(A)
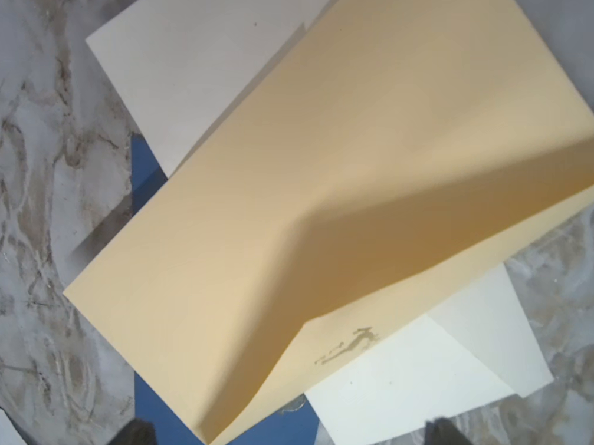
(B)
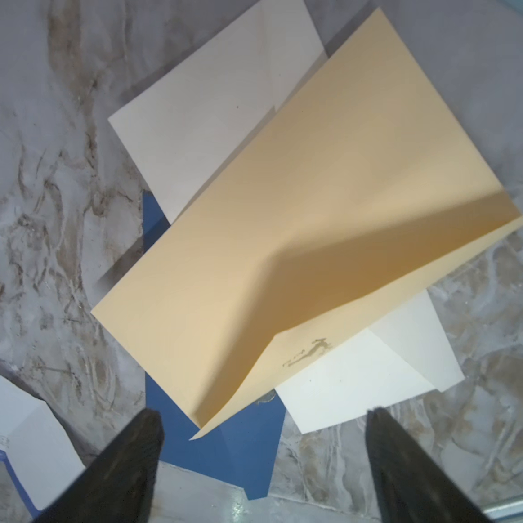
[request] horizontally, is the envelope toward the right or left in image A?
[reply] right
